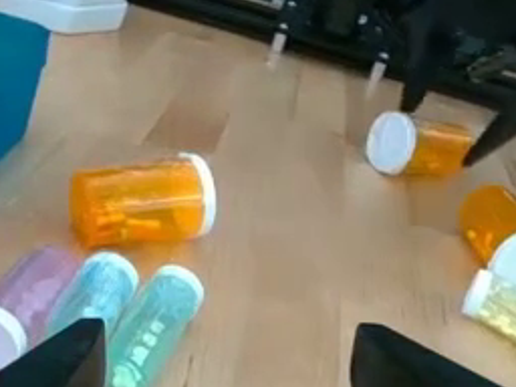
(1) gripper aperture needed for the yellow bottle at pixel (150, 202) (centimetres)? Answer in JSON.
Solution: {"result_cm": 4.0}
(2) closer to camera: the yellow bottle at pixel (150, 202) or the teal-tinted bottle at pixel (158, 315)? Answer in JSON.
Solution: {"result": "teal-tinted bottle"}
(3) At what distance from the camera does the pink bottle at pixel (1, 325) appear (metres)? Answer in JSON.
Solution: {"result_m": 0.253}
